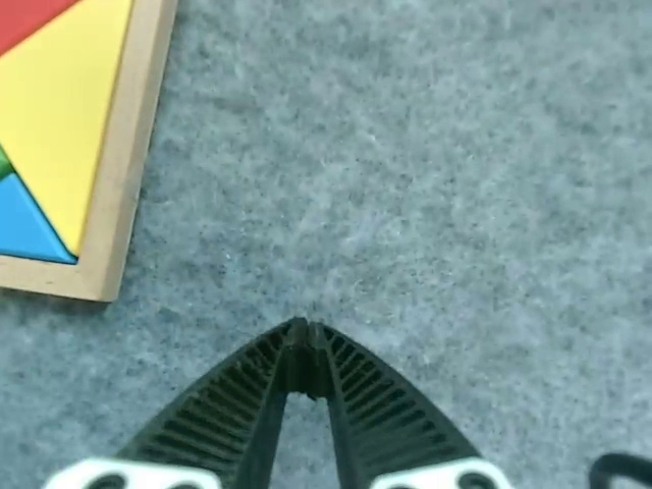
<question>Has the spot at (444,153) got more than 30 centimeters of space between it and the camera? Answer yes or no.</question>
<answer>no</answer>
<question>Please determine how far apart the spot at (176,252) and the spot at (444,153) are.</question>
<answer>8.7 centimeters</answer>
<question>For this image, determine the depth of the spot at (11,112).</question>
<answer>14.1 centimeters</answer>
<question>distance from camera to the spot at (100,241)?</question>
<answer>13.3 centimeters</answer>
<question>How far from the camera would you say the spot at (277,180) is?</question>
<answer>14.1 centimeters</answer>
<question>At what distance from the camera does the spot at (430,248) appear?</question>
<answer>13.5 centimeters</answer>
